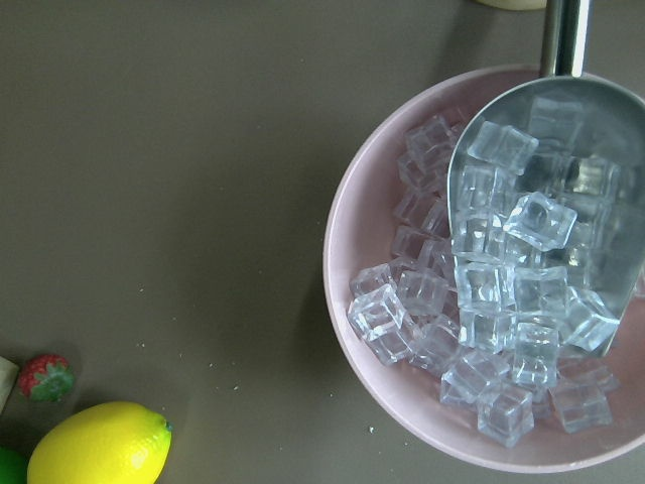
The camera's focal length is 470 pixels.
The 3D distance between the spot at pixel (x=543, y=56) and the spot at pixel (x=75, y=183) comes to three hundred eighteen millimetres.
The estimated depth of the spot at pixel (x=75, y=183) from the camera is three hundred forty-six millimetres.
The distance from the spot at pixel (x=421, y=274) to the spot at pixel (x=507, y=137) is eighty-eight millimetres.
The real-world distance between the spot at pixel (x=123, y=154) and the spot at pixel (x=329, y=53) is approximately one hundred sixty-nine millimetres.
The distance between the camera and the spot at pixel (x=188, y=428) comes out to three hundred thirty-two millimetres.
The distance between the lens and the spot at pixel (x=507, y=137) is two hundred thirty-eight millimetres.
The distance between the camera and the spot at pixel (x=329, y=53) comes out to three hundred forty millimetres.
